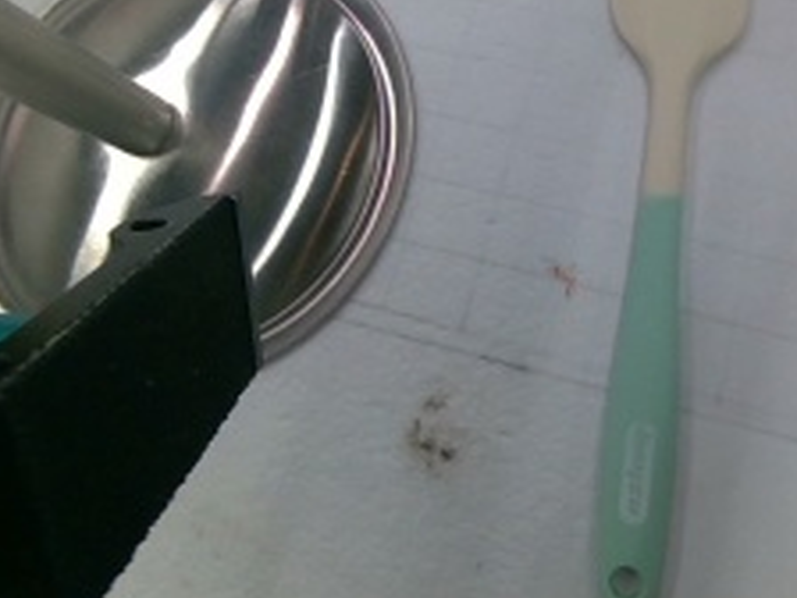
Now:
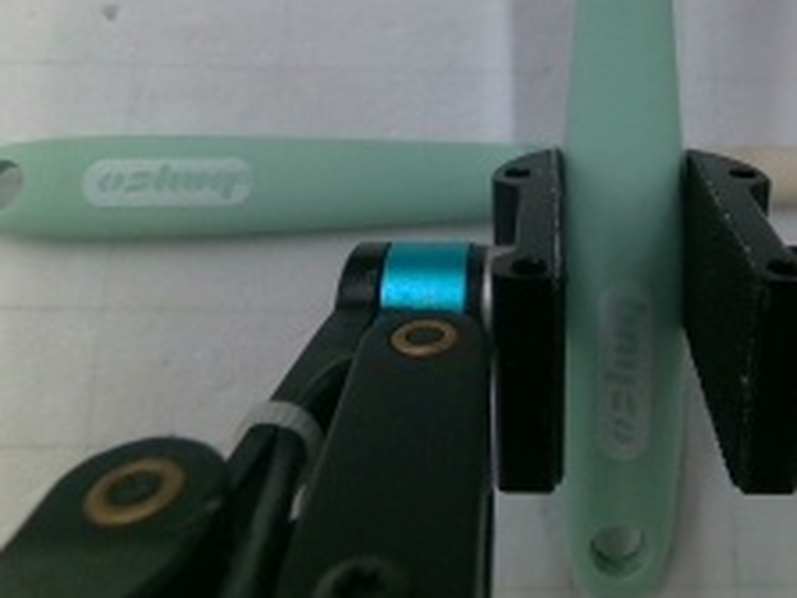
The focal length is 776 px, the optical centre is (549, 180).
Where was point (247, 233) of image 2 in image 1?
out of view
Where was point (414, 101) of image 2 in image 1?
out of view
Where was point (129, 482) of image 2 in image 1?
on the gripper
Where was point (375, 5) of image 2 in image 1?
out of view
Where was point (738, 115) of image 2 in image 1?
out of view
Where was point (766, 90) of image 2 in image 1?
out of view
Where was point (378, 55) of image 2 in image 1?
out of view
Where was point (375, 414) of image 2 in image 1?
on the gripper
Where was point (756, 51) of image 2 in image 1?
out of view
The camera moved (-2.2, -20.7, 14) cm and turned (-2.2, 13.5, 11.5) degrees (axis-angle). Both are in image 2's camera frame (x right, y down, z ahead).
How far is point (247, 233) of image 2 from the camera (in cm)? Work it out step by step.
Same point in image 1: out of view, so can't triangulate
Estimated depth ≈ 11.7 cm
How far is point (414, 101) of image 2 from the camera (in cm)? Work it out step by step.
Same point in image 1: out of view, so can't triangulate
Estimated depth ≈ 12.6 cm
